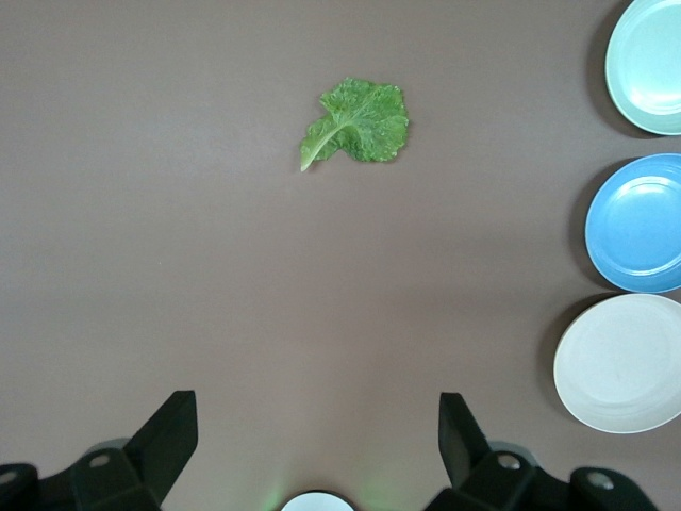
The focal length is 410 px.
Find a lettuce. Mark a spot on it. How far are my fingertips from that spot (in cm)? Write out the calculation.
Where the fingertips would meet: pixel (317, 416), depth: about 16.4 cm
Lettuce: pixel (365, 122), depth: about 57.3 cm
Ahead = object depth - fingertip depth = 57.3 - 16.4 = 40.9 cm
Right of the fingertips: about 4.0 cm
Down from the fingertips: about -25.3 cm
Total distance = sqrt(ahead^2 + right^2 + down^2) = sqrt(40.9^2 + 4.0^2 + (-25.3)^2) = 48.3 cm
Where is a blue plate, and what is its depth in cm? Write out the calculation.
Position in the image: (634, 212)
Edge pixels: (633, 162), (633, 291)
Span in the image = 291 - 162 = 129 px
Actual span: about 18.5 cm
Distance from the camera = focal length * actual span / span in the image = 410 * 18.5 / 129 = 58.8 cm
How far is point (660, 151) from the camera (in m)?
0.58
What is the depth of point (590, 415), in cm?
63.7
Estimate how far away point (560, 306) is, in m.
0.63
